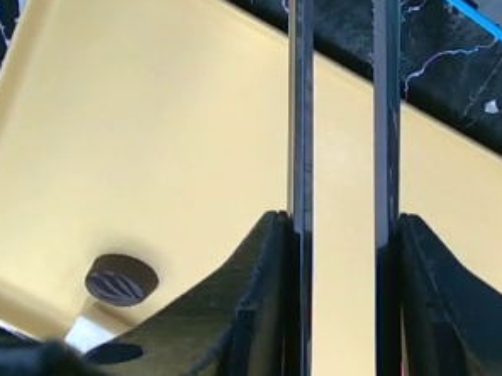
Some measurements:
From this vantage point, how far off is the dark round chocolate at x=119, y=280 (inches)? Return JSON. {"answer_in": 13.6}
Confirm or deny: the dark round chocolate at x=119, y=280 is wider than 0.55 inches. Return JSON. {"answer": true}
